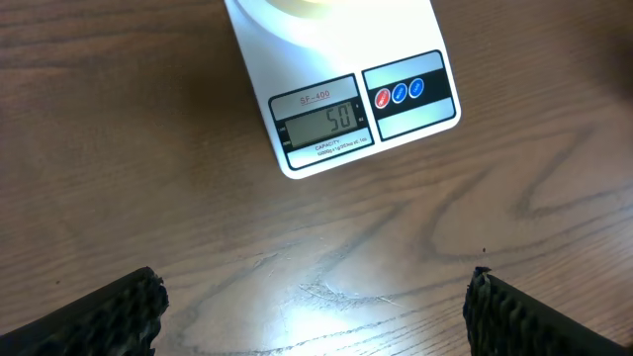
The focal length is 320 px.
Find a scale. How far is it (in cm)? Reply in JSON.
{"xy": [346, 58], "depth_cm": 23.7}
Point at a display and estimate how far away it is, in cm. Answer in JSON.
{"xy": [330, 122], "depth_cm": 23.8}
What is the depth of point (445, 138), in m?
0.271
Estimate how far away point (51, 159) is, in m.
0.226
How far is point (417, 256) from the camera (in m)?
0.264
